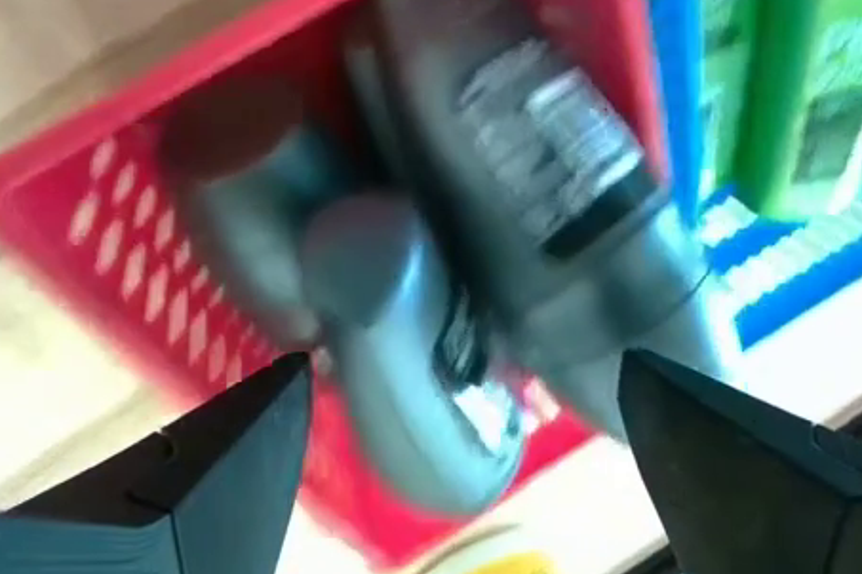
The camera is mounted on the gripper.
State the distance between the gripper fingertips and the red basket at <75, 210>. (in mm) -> The separation between the fingertips and the red basket at <75, 210> measures 77 millimetres.
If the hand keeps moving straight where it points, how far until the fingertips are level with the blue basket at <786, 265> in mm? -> The blue basket at <786, 265> lies ahead of the gripper tips, along the gripper axis, by 100 millimetres.
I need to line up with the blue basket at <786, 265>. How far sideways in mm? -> Measured sideways from the fingers, the position of the blue basket at <786, 265> is 111 millimetres right.
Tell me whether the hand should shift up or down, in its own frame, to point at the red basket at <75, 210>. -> For pointing at the red basket at <75, 210>, the required vertical shift in gripper coordinates is up.
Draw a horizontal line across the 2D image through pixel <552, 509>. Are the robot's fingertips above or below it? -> In the 2D image, the robot's fingertips are above pixel <552, 509>.
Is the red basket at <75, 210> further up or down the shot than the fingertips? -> The red basket at <75, 210> is further up in the shot.
